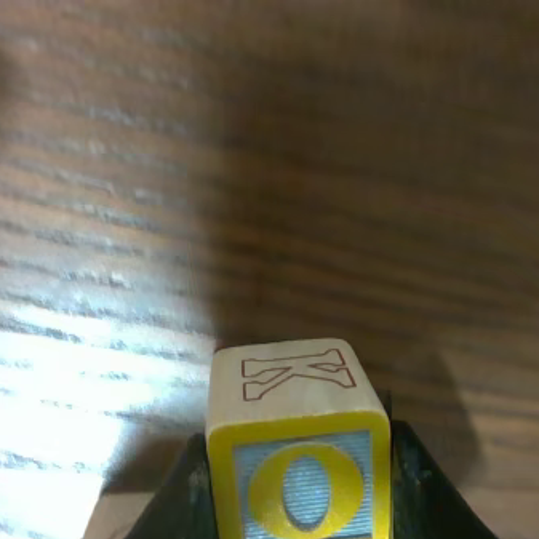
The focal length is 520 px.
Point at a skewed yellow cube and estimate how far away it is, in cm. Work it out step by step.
Position in the image: (298, 421)
Opposite edges: (211, 462), (389, 442)
Size in the image = sqrt((389 - 211)^2 + (462 - 442)^2) = 179 px
Physical size: about 2.9 cm
Depth = focal length * physical size / size in the image = 520 * 2.9 / 179 = 8.4 cm
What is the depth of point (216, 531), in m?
0.088
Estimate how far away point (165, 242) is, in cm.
10.2
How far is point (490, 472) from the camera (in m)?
0.126
